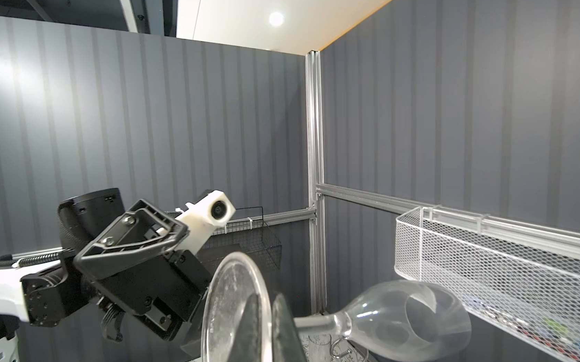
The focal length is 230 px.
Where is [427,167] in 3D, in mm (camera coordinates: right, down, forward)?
(312, -30, 566)

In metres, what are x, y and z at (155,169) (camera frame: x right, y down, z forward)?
(-0.409, -0.034, 0.665)

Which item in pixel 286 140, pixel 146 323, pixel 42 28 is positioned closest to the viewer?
pixel 146 323

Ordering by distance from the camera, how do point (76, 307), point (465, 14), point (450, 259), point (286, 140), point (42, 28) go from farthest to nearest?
point (286, 140), point (42, 28), point (465, 14), point (450, 259), point (76, 307)

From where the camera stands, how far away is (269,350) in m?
0.068

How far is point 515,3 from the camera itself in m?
0.411

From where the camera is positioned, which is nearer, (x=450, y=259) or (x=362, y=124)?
(x=450, y=259)

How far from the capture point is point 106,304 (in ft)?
0.697

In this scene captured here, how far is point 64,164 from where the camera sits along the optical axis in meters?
0.558

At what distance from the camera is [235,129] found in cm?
77.3

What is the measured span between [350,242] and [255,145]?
1.481ft

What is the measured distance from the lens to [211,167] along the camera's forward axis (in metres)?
0.746

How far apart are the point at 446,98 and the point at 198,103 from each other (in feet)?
2.130

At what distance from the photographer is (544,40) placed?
1.278 feet

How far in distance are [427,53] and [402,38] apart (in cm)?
8.5

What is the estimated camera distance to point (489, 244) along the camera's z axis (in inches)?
17.63

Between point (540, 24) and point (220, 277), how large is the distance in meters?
0.567

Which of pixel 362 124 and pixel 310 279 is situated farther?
pixel 310 279

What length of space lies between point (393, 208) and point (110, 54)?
0.855 meters

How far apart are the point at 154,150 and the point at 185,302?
1.838 feet

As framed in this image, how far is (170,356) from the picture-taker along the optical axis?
737mm

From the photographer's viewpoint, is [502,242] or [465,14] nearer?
[502,242]

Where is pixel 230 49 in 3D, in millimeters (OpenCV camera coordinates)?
(-199, -407, 741)
